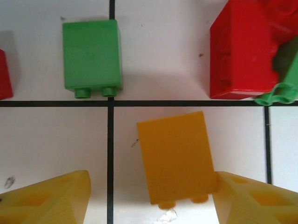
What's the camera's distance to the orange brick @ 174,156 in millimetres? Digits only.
84

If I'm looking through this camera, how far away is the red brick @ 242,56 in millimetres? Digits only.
87

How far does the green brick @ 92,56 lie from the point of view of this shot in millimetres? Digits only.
103

